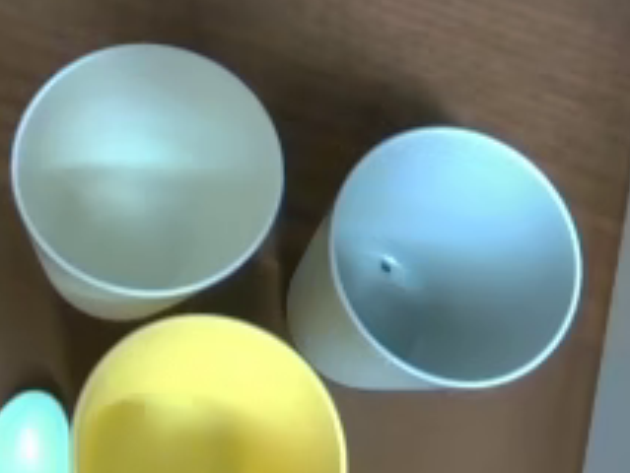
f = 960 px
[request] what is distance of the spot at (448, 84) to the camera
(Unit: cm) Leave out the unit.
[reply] 41.0
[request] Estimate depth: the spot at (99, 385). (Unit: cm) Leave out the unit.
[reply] 25.4
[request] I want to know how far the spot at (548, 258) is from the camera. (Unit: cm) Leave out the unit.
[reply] 30.9
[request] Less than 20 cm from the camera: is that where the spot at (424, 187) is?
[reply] No
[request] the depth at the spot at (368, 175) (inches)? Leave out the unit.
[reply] 11.8
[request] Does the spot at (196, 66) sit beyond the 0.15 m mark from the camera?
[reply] Yes
